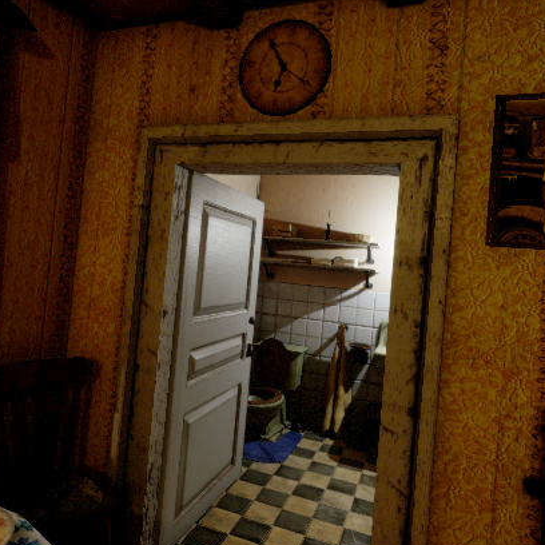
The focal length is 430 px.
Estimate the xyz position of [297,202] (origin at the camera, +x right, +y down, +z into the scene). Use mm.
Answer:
(264, -790, 4719)

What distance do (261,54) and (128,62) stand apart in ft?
2.58

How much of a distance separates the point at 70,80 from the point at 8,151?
56 centimetres

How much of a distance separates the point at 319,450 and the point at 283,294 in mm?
1609

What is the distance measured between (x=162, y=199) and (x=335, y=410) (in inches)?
118

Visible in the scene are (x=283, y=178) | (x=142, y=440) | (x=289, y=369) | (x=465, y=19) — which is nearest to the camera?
(x=465, y=19)

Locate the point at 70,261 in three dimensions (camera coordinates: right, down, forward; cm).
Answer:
(-113, -7, 234)

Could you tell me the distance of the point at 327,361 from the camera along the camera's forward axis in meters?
4.60

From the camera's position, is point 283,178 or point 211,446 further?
point 283,178

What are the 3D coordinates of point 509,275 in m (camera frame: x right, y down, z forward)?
(0.91, 0.01, 1.68)

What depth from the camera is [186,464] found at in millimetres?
2508

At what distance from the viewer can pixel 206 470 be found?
109 inches

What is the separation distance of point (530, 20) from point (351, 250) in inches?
117

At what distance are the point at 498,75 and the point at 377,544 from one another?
6.42 ft

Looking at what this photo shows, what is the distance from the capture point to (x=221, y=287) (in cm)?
272

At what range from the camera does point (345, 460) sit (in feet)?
12.7

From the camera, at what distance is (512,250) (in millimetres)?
1676

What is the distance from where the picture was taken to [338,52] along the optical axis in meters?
1.90

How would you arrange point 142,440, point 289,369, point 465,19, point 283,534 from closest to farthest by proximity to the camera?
point 465,19 < point 142,440 < point 283,534 < point 289,369

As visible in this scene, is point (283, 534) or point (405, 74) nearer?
point (405, 74)

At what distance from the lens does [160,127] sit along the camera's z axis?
2143 mm

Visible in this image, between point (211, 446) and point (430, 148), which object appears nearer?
point (430, 148)

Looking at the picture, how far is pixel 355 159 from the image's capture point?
73.2 inches
